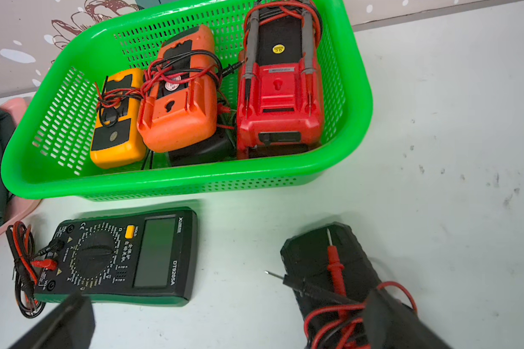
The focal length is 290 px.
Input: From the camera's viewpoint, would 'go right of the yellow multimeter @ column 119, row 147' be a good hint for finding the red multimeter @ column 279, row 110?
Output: yes
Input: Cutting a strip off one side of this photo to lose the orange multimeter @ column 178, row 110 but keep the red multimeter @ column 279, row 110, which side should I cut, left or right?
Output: left
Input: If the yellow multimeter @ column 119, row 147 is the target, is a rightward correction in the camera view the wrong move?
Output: yes
